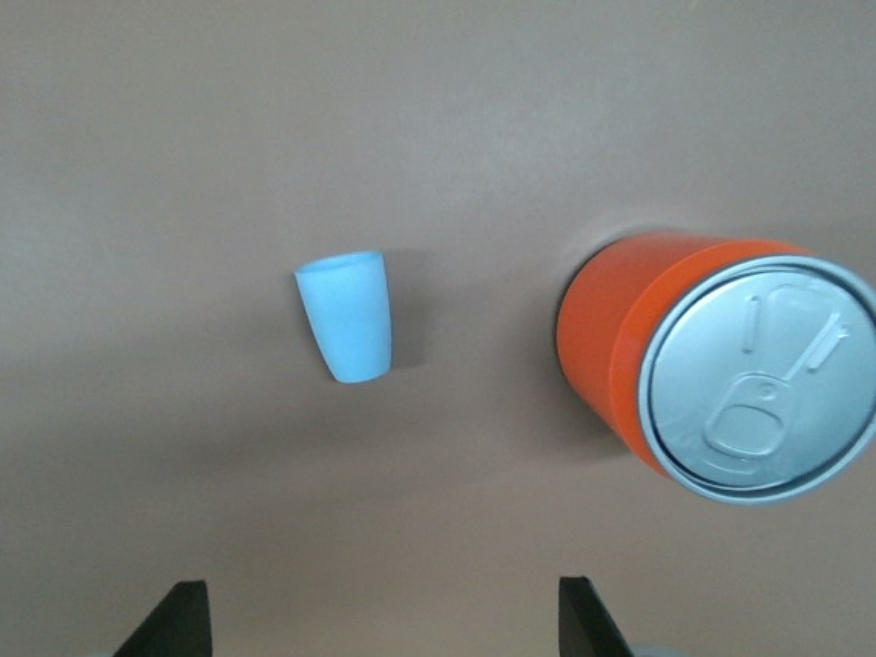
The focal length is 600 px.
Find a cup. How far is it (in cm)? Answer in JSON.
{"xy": [345, 313], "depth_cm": 50.6}
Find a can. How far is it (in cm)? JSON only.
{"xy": [727, 369], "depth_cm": 37.3}
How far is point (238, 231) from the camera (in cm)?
54.5
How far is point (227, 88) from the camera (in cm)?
51.2
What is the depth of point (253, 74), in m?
0.509
